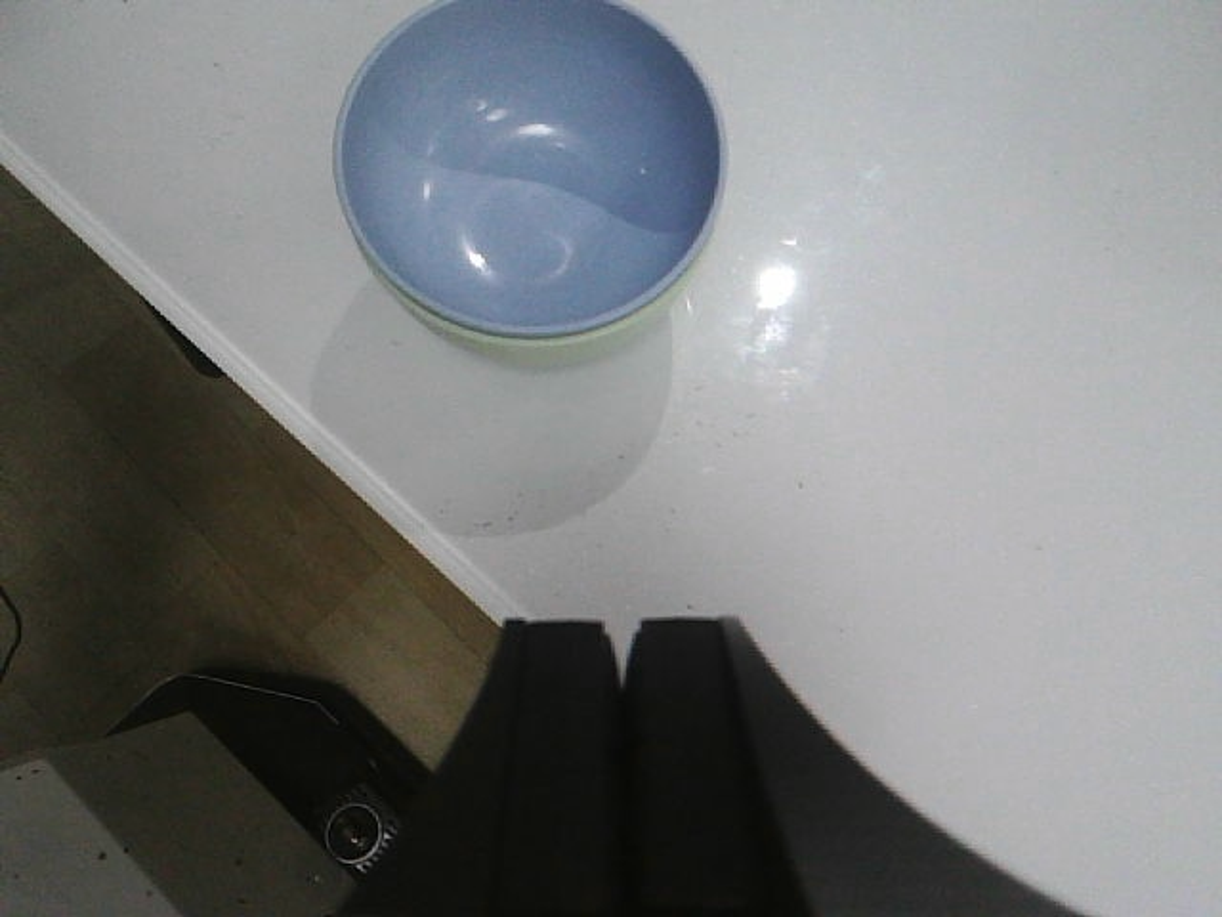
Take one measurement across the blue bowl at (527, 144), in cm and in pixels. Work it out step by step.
Real size ~ 13.7 cm
Edges: (335, 169), (720, 169)
Apparent size = 720 - 335 = 385 px
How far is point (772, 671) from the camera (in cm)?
10.0
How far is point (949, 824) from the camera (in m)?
0.32
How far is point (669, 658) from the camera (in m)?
0.10
